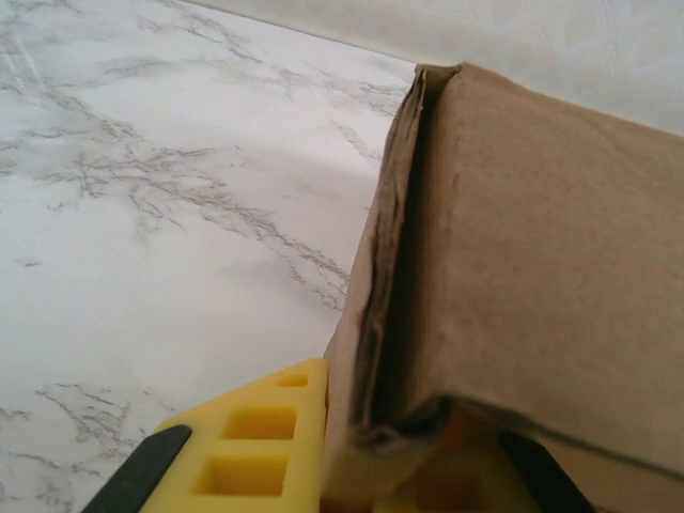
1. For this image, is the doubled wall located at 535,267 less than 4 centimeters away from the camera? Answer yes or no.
no
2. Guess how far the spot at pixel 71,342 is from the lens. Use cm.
roughly 18.5 centimeters
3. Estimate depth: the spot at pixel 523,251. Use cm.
roughly 6.7 centimeters
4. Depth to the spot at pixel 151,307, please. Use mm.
roughly 201 millimeters
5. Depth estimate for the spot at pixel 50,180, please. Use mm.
roughly 234 millimeters
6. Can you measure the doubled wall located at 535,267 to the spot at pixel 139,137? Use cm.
roughly 26.5 centimeters
